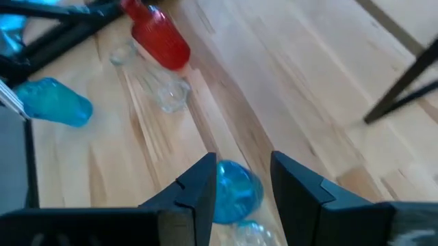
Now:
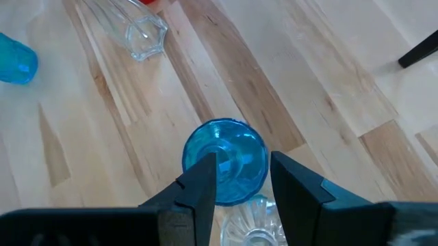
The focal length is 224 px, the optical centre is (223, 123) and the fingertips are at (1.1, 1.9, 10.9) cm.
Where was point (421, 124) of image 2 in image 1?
[383, 169]
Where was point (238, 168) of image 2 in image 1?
[233, 197]
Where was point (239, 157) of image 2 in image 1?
[232, 187]
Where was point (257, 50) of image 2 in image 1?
[257, 107]
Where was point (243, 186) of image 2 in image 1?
[239, 209]
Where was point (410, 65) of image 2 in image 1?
[372, 122]
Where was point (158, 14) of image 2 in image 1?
[183, 78]
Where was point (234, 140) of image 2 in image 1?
[231, 177]
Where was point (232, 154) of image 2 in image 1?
[228, 187]
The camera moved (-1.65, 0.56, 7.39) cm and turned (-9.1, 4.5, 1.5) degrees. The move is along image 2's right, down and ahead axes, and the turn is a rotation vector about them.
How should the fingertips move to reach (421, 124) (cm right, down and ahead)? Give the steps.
In image 1: (383, 169)
Lens distortion: small
Without the rotation = (383, 169) rotated by (9.1, -4.5, -1.5) degrees = (356, 128)
Shift in x = 356 - 421 = -65 px
Pixels from centre = 356 - 223 = 133 px
Depth = (focal length * move right - pixels from centre * move ahead) / shift = (224 * (-1.65) - 133 * 7.39) / (-65) = (-369.6 - 982.87) / (-65) = -1352.47 / (-65) = 20.8 cm
Right of the camera: about 18.7 cm
Down from the camera: about 0.1 cm
Offset = (right, down, depth) - fingertips = (18.7, 0.1, 20.8) - (1.1, 1.9, 10.9) = (17.6, -1.8, 9.9) cm
Between the fingers? no
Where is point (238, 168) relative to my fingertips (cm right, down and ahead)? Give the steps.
In image 1: (233, 197)
Lens distortion: small
Without the rotation = (233, 197) rotated by (9.1, -4.5, -1.5) degrees = (217, 159)
Shift in x = 217 - 238 = -21 px
Pixels from centre = 217 - 223 = -6 px
Depth = (focal length * move right - pixels from centre * move ahead) / shift = (224 * (-1.65) - (-6) * 7.39) / (-21) = (-369.6 - (-44.34)) / (-21) = -325.26 / (-21) = 15.5 cm
Right of the camera = (x - centre x) * depth / focal length = (238 - 223) * 15.5 / 224 = 1.0 cm
Down from the camera = (y - centre y) * depth / focal length = (168 - 123) * 15.5 / 224 = 3.1 cm
Offset = (right, down, depth) - fingertips = (1.0, 3.1, 15.5) - (1.1, 1.9, 10.9) = (-0.1, 1.2, 4.6) cm
Between the fingers? no
